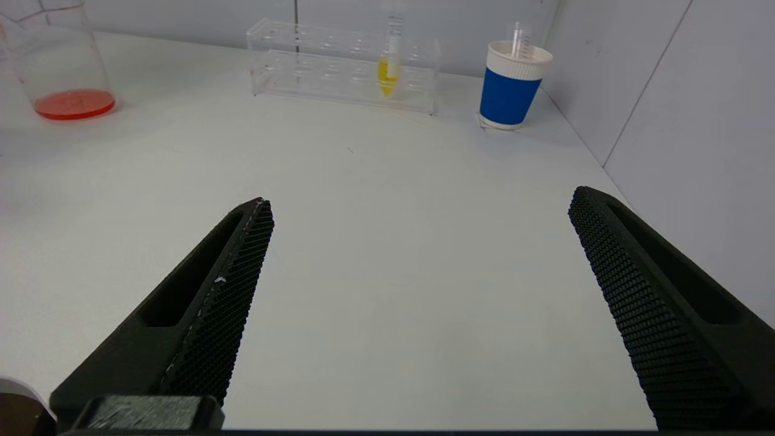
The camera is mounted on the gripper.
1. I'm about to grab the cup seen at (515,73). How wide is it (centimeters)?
around 6 centimeters
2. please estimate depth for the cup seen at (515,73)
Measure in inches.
around 18 inches
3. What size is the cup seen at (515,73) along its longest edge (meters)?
around 0.09 meters
